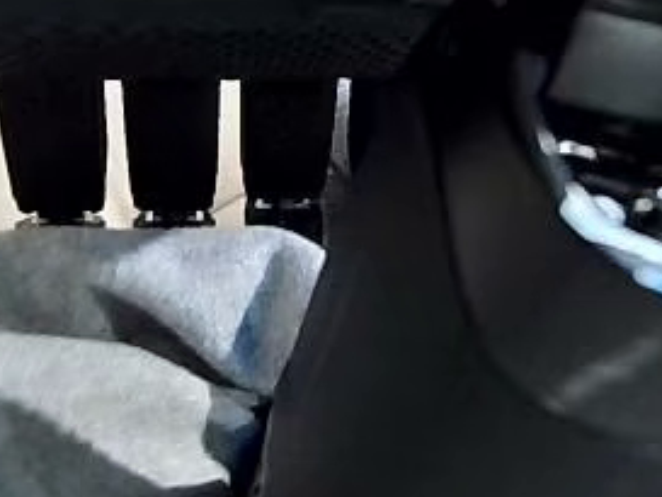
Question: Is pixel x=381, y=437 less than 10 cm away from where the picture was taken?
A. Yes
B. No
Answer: A.

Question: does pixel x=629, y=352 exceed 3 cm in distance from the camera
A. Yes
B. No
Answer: A.

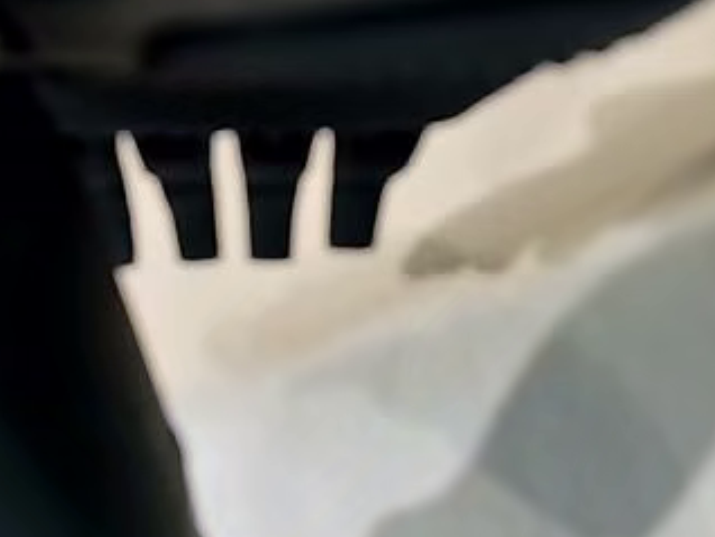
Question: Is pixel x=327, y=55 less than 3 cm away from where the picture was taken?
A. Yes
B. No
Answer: B.

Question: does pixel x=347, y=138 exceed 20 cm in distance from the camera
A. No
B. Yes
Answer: A.

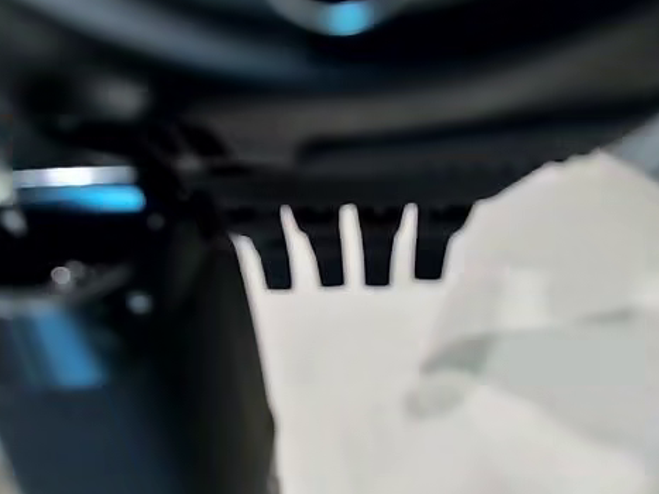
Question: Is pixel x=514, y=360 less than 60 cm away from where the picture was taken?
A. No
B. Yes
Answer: B.

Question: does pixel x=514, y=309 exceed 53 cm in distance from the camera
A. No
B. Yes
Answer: A.

